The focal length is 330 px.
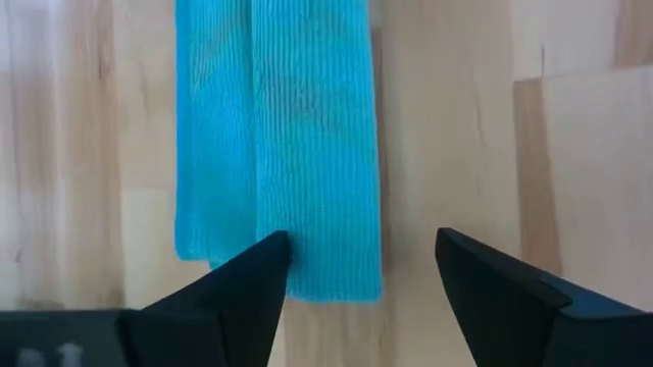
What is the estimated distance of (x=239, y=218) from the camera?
4.96 inches

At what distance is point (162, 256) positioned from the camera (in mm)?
158

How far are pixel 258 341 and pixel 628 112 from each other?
132 millimetres

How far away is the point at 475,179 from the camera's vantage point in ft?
0.391

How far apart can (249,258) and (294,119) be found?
2.02 inches

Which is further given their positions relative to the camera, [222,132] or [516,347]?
[222,132]

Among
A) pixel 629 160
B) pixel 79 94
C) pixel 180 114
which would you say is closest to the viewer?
pixel 629 160

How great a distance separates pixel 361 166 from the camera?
0.362 ft

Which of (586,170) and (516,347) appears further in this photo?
(586,170)

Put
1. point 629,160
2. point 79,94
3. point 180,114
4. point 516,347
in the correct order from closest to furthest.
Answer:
1. point 516,347
2. point 629,160
3. point 180,114
4. point 79,94

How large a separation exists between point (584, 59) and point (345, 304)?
0.401ft

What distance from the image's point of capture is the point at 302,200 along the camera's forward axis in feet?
0.368

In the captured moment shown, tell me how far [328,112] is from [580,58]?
0.285ft

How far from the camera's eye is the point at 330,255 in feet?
0.363

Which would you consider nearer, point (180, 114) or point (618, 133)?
point (618, 133)

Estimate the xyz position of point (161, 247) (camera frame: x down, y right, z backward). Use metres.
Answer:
(0.029, -0.080, -0.158)

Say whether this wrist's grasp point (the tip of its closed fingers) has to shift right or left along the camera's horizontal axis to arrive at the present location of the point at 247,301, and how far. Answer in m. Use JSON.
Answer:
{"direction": "left", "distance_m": 0.027}

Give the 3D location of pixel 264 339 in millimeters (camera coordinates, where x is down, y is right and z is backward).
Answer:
(38, -16, -82)

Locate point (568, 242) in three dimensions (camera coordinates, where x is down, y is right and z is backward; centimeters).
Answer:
(1.9, 8.1, -11.1)

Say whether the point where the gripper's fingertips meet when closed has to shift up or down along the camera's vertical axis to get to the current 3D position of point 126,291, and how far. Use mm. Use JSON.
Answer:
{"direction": "down", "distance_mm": 33}

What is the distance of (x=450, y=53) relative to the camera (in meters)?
0.122

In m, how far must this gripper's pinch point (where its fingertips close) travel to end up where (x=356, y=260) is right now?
0.005

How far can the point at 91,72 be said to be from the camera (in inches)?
6.69

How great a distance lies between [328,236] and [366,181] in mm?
22

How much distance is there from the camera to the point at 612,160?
10.8 centimetres

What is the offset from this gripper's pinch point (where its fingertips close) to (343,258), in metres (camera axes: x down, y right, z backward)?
(0.005, -0.005, -0.001)

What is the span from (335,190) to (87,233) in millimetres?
144
